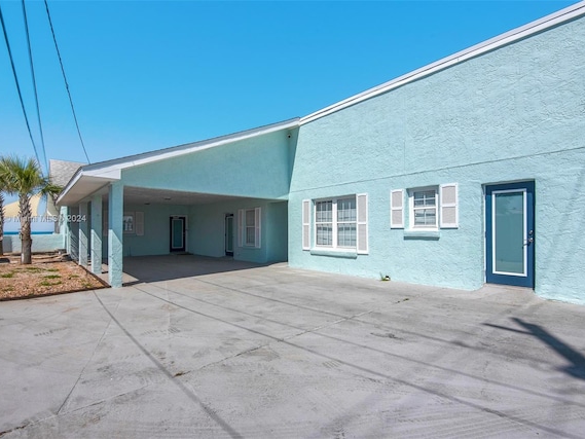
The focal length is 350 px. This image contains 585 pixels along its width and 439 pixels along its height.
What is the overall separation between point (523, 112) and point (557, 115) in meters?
0.58

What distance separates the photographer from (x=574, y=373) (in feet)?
12.3

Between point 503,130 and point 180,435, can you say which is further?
point 503,130

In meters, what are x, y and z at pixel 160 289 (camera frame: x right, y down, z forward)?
(-3.35, 1.78, 8.83)

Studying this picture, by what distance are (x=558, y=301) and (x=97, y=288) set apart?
33.6 ft

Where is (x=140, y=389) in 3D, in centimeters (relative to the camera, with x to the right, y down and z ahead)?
(-151, 169, 345)

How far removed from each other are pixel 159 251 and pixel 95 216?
736cm

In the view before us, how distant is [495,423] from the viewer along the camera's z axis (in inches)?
112

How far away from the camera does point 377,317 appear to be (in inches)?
238

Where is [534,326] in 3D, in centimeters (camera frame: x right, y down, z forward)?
(365, 161, 539)

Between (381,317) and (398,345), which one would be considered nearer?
(398,345)

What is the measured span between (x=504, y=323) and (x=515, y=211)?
285 cm

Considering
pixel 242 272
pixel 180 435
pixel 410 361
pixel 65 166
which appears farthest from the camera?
pixel 65 166

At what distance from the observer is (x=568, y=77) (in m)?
6.61

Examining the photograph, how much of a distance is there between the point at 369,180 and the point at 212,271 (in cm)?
610

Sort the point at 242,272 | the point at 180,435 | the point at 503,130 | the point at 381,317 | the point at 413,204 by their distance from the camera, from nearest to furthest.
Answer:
the point at 180,435
the point at 381,317
the point at 503,130
the point at 413,204
the point at 242,272

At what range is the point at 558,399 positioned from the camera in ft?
10.6

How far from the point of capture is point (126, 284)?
9529 mm

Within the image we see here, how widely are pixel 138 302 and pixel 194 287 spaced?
1.89m

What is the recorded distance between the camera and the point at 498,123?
24.6ft

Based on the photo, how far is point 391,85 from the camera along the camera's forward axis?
31.1 feet

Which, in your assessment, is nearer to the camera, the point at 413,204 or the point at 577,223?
the point at 577,223

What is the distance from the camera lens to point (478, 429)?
277 centimetres
